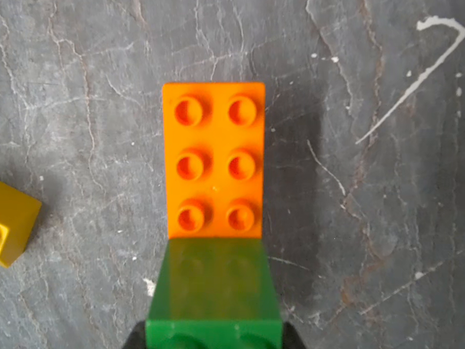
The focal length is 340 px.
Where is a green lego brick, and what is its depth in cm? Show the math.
Position in the image: (212, 324)
Opposite edges: (146, 342), (280, 342)
Apparent span = 280 − 146 = 134 px
Real span ≈ 3.1 cm
Distance from the camera = focal length × real span ÷ apparent span = 340 × 3.1 ÷ 134 = 7.9 cm
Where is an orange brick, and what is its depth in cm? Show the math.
Position in the image: (212, 114)
Opposite edges: (214, 83), (214, 237)
Apparent span = 237 − 83 = 154 px
Real span ≈ 4.6 cm
Distance from the camera = focal length × real span ÷ apparent span = 340 × 4.6 ÷ 154 = 10.2 cm
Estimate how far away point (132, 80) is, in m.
0.160
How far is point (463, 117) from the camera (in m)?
0.162
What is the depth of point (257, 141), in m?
0.108
